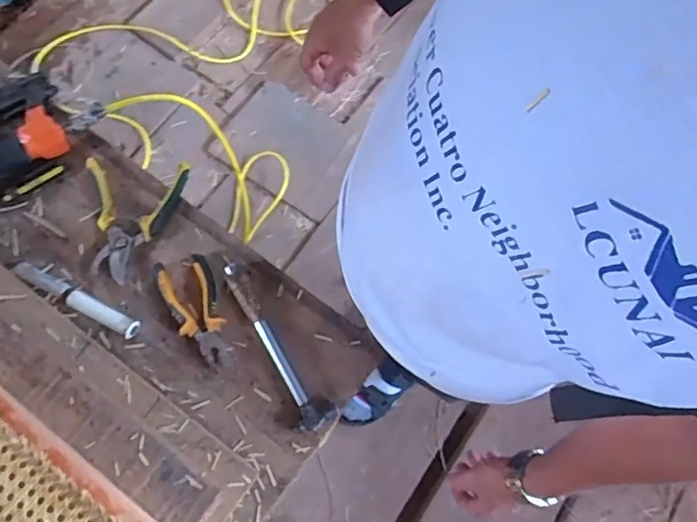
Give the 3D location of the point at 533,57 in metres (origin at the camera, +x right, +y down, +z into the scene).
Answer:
(0.079, -0.087, 0.240)

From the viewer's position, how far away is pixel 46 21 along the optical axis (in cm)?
177.9

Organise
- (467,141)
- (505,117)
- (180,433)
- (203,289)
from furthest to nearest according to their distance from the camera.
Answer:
(203,289) → (180,433) → (467,141) → (505,117)

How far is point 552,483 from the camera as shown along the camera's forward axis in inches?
22.92

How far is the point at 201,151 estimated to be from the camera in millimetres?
1652

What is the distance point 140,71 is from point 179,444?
4.623 feet

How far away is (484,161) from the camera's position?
289mm

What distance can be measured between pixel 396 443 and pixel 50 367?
0.90 meters

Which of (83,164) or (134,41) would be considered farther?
(134,41)

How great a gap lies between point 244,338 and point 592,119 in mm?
583

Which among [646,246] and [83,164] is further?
[83,164]

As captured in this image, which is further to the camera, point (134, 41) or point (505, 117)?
point (134, 41)

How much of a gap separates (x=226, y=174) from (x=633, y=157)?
149.6 cm

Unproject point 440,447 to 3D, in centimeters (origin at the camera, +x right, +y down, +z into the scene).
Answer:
(22.0, 44.7, 134.4)

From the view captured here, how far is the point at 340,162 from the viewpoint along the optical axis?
63.51 inches

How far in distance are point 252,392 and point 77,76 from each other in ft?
4.60

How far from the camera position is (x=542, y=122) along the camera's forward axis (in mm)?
246

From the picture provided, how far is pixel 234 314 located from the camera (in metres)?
0.74

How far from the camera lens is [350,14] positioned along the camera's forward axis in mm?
618

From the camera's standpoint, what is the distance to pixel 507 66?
0.26 metres

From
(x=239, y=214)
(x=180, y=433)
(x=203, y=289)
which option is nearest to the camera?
(x=180, y=433)

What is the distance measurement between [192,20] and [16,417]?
1511mm

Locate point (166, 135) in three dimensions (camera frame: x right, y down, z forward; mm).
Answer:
(-534, -370, 1654)
